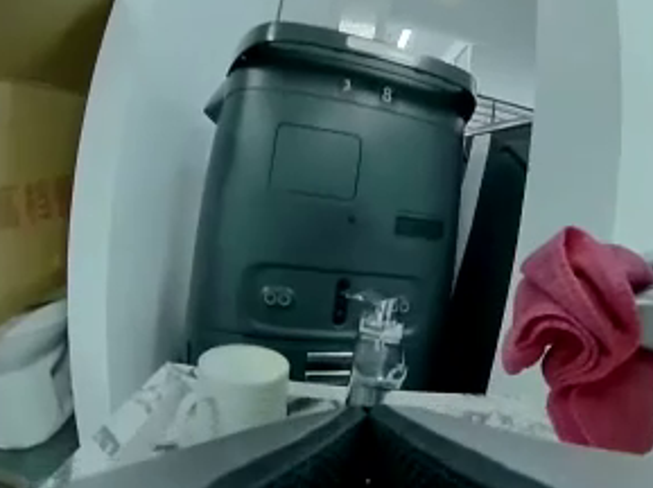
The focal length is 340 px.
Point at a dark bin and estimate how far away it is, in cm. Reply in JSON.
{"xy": [333, 208], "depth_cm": 61.0}
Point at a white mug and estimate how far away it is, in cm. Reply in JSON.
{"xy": [240, 391], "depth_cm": 25.5}
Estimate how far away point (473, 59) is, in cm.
377.2
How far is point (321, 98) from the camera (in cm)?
58.9
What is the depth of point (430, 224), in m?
0.678
